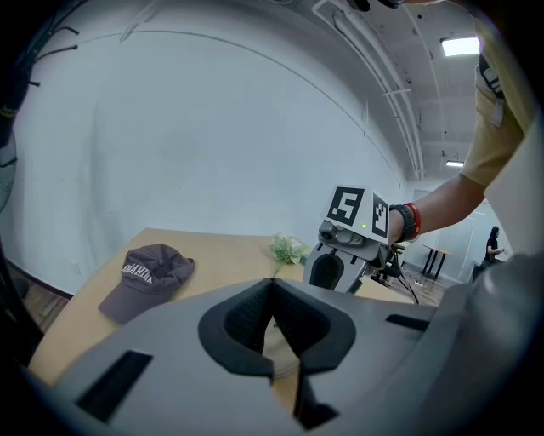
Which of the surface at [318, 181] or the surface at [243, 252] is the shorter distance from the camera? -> the surface at [243, 252]
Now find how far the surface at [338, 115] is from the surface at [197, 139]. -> 148.8 cm
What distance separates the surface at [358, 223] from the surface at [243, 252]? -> 55.8 cm
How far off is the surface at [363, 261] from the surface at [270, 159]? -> 89.1 cm
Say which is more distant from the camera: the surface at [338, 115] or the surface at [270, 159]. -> the surface at [338, 115]
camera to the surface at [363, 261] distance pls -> 14.4 cm
